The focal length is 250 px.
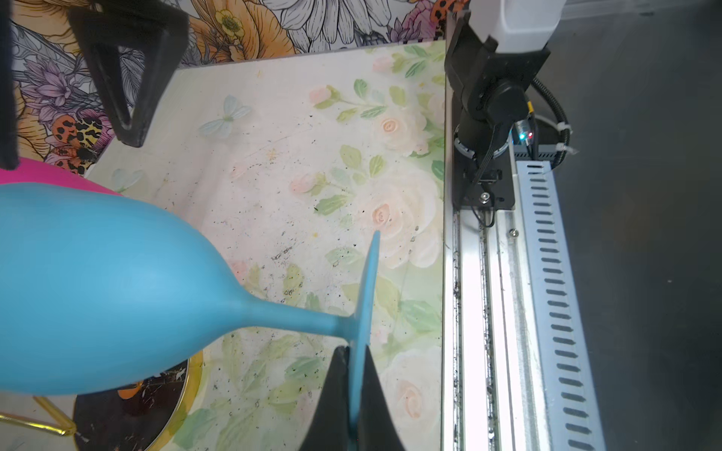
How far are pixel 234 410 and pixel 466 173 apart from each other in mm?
387

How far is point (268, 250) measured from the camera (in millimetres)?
361

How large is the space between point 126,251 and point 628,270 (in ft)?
1.327

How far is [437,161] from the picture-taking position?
1.205 feet

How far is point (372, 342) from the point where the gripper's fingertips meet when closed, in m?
0.206

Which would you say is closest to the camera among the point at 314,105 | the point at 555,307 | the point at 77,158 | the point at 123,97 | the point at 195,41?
the point at 123,97

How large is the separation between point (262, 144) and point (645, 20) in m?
0.641

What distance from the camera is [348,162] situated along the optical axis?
40.0cm

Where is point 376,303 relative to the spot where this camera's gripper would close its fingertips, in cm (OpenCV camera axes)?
(3.0, 4.4, 20.5)

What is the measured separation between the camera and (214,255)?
9.9cm

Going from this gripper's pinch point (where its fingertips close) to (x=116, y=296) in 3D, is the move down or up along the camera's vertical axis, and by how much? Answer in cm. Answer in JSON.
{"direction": "up", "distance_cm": 2.8}

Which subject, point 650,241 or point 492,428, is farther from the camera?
point 650,241

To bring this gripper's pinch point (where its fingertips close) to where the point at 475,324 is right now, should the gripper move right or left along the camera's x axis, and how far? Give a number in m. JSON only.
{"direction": "right", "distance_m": 0.134}

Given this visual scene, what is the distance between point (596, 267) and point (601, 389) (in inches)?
4.28

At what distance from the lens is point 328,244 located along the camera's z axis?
34.6 cm

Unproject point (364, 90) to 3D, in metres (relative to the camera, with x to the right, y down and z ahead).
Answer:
(0.023, -0.216, 0.463)

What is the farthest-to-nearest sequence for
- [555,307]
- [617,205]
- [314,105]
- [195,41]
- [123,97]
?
[195,41]
[314,105]
[617,205]
[555,307]
[123,97]

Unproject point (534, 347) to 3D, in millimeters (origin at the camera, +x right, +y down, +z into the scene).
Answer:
(182, 121, 252)

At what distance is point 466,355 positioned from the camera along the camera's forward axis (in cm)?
26.2

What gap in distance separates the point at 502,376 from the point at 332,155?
0.342m

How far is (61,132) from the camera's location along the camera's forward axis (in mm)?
520

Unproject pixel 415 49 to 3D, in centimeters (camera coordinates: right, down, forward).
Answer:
(12.1, -29.7, 48.2)

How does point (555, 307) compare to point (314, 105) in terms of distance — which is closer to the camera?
point (555, 307)

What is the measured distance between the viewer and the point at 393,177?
371 mm

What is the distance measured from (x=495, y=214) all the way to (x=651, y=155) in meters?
0.197

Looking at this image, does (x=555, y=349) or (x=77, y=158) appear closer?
(x=555, y=349)

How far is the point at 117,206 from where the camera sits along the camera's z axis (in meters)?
0.092
